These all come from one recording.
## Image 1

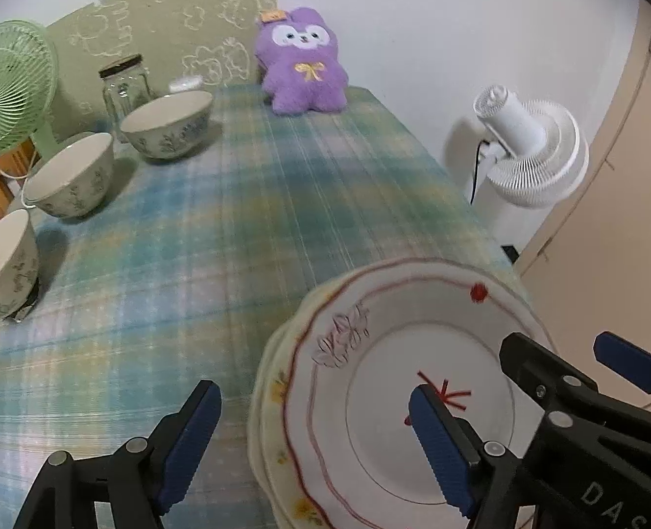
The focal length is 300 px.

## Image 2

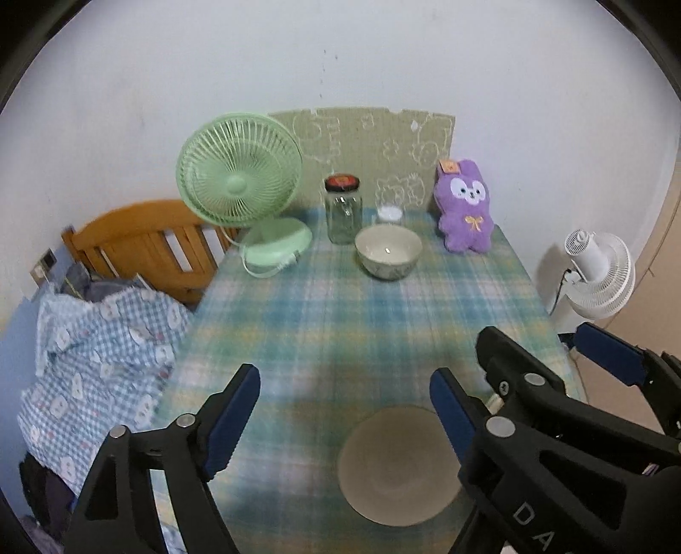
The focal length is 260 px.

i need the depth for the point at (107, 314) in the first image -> I'd say 20.2 cm.
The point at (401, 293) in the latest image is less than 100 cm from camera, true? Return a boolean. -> true
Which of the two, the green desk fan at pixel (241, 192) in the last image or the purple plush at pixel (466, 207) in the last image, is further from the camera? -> The purple plush is the more distant one.
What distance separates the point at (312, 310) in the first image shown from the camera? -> Estimated at 17.3 cm.
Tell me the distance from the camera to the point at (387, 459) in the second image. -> It's 23.4 cm away.
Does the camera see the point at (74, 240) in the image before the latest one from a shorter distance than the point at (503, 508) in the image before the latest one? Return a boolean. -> false
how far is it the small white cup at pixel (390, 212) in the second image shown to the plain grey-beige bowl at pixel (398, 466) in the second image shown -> Roughly 46.7 cm in a straight line.
